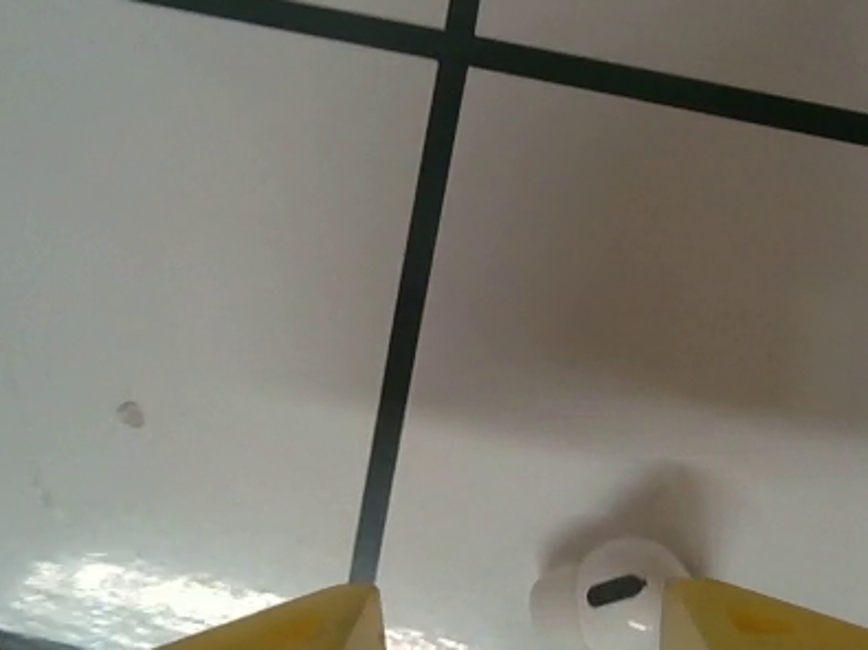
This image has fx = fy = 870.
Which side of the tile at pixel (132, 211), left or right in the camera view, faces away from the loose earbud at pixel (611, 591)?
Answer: Left
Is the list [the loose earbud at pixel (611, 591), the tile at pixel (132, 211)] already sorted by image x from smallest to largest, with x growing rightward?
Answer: No
